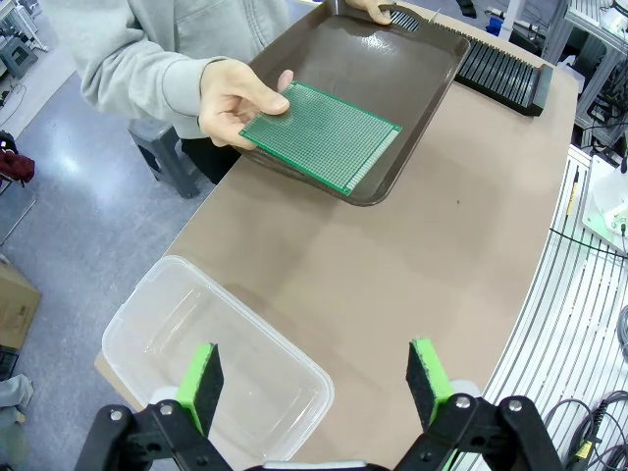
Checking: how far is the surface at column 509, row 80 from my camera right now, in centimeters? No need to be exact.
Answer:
68 cm
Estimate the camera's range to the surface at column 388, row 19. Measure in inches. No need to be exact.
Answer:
21 in
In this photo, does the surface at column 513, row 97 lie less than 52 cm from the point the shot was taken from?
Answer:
No
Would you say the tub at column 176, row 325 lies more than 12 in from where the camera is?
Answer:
Yes
